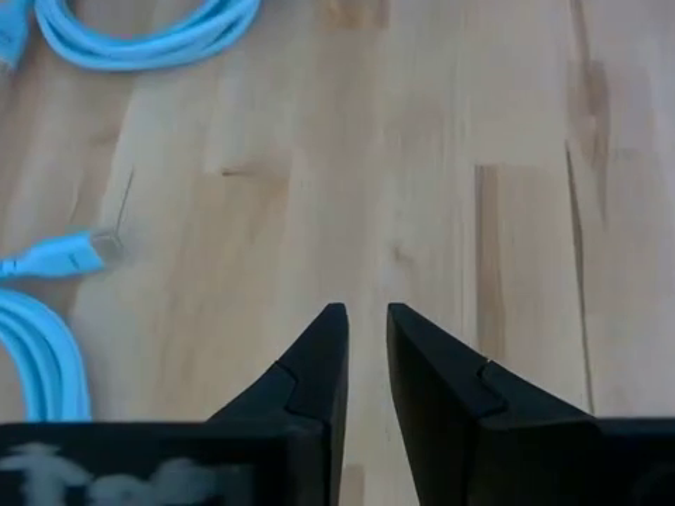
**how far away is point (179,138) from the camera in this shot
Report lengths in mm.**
~225 mm.

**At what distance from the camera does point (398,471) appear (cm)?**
~17.3 cm.

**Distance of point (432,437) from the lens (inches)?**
~3.0 in.

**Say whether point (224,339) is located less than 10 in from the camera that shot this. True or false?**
True.

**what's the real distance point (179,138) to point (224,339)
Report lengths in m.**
~0.104 m.

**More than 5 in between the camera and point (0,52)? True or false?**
True.

